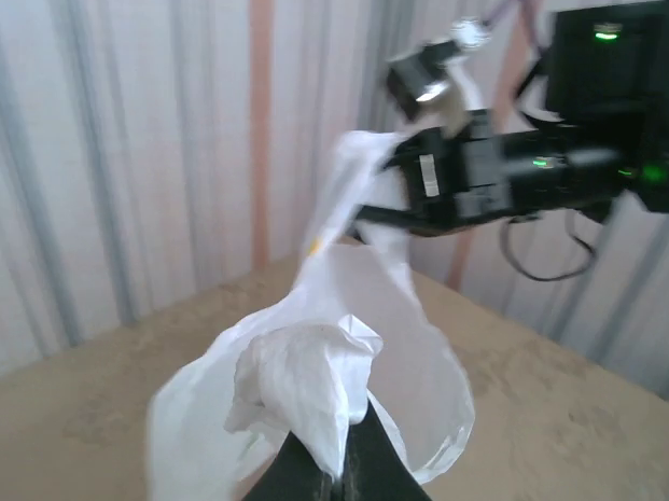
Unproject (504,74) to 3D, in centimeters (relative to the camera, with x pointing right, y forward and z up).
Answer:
(29.0, 71.1, 29.9)

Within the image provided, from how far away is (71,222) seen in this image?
0.550 metres

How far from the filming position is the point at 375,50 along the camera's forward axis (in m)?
0.836

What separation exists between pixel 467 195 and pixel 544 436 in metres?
0.470

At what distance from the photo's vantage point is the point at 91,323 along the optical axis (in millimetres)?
628

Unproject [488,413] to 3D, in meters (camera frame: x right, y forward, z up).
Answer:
(0.215, 0.582, -0.226)

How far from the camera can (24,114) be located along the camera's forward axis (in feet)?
1.530

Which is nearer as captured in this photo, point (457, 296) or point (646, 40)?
point (646, 40)

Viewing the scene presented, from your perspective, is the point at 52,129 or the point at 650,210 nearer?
the point at 650,210

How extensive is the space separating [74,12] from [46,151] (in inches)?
6.33

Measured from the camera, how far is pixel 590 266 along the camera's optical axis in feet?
2.338

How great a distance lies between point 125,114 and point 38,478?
0.438 metres

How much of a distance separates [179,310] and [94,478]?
0.291 meters

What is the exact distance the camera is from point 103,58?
0.501 meters

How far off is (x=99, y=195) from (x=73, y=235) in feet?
0.208

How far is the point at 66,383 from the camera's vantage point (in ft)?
1.820

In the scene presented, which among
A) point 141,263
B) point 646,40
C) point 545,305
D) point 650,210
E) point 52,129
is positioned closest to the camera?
point 646,40

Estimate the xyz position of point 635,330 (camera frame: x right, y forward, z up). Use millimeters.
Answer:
(501, 694, -133)

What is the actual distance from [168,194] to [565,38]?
0.553 metres

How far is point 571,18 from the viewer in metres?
0.249

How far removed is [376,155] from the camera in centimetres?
26.5

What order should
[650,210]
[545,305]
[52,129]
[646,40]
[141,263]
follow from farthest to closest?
[545,305], [141,263], [52,129], [650,210], [646,40]

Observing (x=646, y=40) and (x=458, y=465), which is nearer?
(x=646, y=40)
